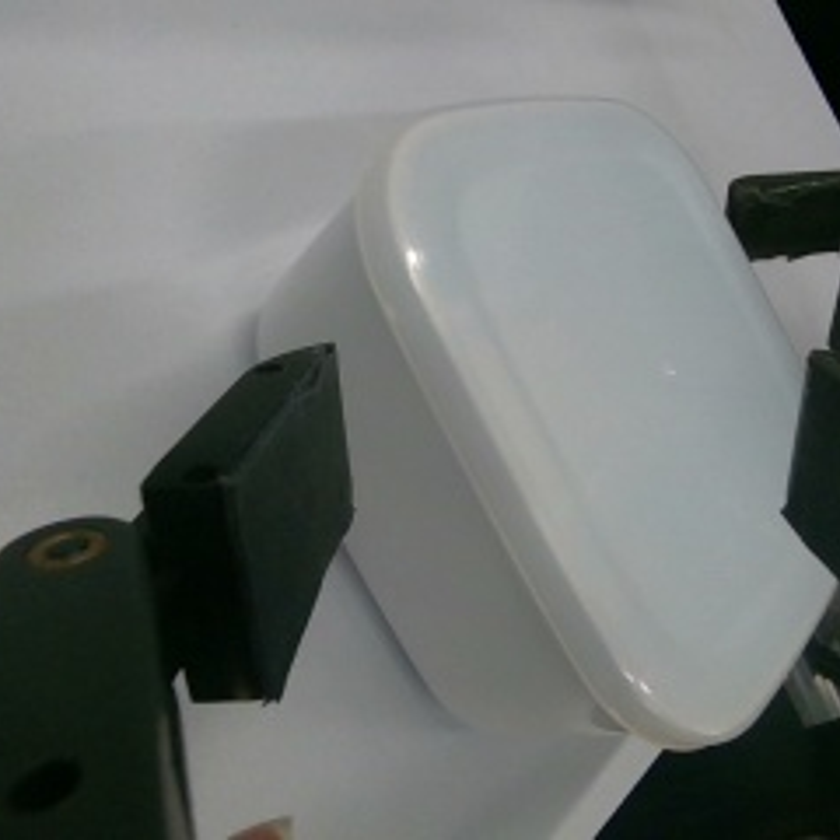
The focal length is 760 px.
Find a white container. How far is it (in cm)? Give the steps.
Location: (530, 288)
Opposite edges: (407, 136), (723, 740)
Apparent size = √((723 − 407)² + (740 − 136)²) = 682 px
Actual size ≈ 11.7 cm
Depth = focal length × actual size ÷ apparent size = 760 × 11.7 ÷ 682 = 13.0 cm
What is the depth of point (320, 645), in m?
0.155
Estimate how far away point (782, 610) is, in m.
0.153
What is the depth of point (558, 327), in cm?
13.8
